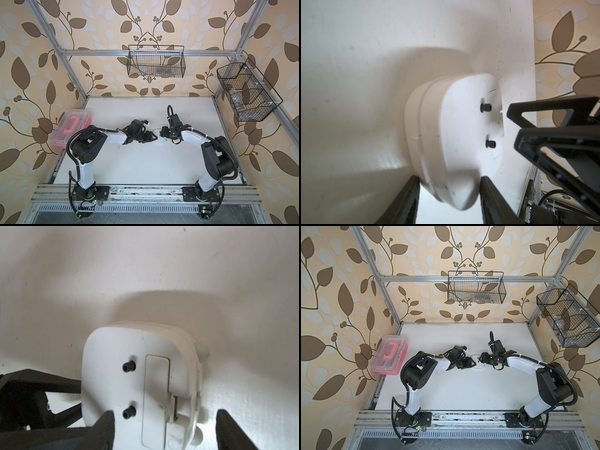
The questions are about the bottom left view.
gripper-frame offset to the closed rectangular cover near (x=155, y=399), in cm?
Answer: 0.5 cm to the left, 0.4 cm up and 1.1 cm forward
